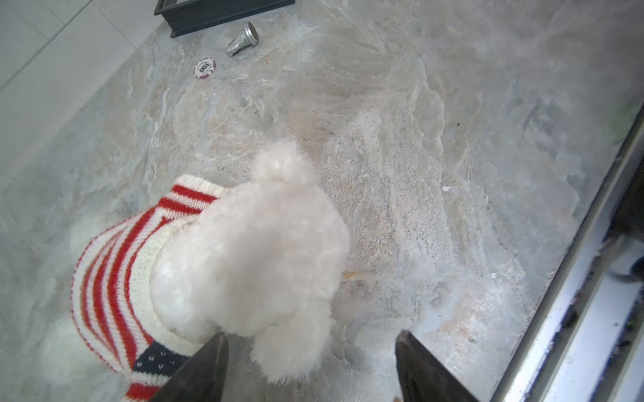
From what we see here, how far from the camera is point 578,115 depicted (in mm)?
219

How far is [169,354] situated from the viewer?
0.460ft

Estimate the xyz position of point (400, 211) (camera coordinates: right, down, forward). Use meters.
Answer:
(0.092, -0.002, 0.229)

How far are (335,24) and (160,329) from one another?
409 millimetres

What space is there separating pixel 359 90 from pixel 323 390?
31.1 centimetres

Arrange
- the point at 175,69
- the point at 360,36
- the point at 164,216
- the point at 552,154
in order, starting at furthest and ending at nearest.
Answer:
1. the point at 175,69
2. the point at 360,36
3. the point at 552,154
4. the point at 164,216

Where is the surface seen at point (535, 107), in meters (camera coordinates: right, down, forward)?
(0.231, -0.102, 0.231)

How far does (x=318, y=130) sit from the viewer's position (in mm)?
284

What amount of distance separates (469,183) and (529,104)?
0.347ft

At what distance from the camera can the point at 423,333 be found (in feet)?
0.63

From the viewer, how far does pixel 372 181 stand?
0.808ft

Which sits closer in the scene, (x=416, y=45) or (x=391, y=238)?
(x=391, y=238)

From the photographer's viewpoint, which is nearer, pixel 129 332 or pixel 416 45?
pixel 129 332

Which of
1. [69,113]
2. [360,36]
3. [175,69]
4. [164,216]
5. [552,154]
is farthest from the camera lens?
[69,113]

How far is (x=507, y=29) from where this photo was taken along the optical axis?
0.876ft

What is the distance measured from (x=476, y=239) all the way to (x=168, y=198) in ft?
0.90

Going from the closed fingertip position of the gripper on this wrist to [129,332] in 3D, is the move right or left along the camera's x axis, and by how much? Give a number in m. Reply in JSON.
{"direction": "left", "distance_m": 0.118}

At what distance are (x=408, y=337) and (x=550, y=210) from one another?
8.45 inches

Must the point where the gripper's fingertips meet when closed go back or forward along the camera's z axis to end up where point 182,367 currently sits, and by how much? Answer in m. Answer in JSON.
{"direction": "back", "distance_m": 0.022}

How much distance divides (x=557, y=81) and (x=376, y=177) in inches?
8.13

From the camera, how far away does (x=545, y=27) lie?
0.840ft

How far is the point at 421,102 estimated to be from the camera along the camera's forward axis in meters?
0.26

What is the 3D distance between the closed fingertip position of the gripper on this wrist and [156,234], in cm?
12.8

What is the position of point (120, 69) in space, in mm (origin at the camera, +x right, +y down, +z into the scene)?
(-371, -265, 439)

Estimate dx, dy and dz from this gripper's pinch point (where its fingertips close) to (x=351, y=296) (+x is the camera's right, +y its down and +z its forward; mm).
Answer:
(39, 23, 121)

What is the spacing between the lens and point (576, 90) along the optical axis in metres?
0.23

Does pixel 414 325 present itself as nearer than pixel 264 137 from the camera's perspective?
Yes
